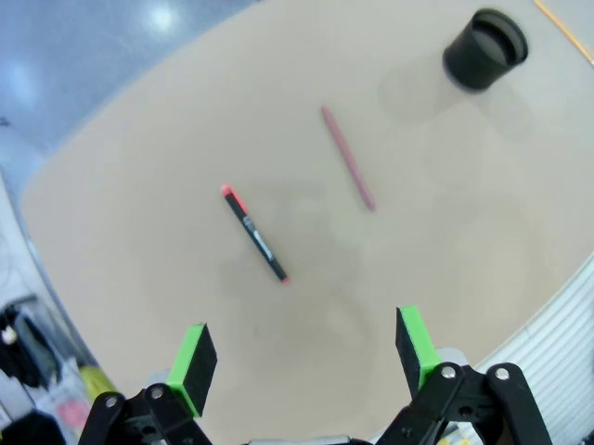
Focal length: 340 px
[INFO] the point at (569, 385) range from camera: 21 inches
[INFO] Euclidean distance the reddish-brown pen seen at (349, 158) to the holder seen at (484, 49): 8 inches
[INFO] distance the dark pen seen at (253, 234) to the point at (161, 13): 64 inches
